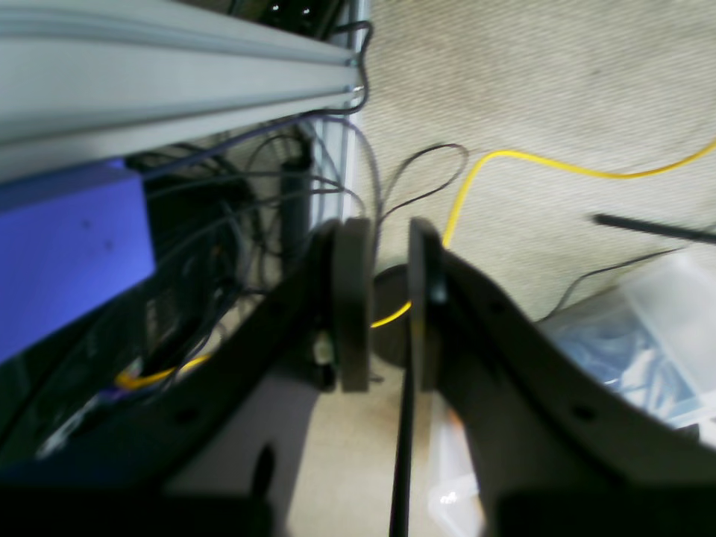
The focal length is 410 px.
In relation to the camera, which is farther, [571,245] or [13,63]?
[571,245]

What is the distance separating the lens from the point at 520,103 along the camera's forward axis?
0.55 m

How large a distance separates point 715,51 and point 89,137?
68.4 centimetres

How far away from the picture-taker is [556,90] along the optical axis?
0.54 m

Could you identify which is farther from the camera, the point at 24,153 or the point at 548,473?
the point at 24,153

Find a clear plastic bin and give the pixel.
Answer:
(714,372)

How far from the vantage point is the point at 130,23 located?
0.17 meters

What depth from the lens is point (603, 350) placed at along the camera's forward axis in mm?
577

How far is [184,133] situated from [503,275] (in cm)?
56.0

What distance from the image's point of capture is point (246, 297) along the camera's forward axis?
693mm

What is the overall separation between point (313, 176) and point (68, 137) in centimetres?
46.8

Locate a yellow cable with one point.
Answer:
(579, 168)

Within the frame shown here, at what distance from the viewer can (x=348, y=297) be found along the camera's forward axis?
0.09 meters

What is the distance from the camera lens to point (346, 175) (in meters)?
0.62

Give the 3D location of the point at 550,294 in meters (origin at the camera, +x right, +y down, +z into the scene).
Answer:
(0.319, 0.044, 0.657)

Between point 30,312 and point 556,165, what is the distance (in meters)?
0.61

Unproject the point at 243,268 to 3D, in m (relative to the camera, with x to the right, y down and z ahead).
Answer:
(-0.179, -0.001, 0.663)

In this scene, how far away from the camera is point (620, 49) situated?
505mm

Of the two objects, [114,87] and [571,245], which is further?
[571,245]
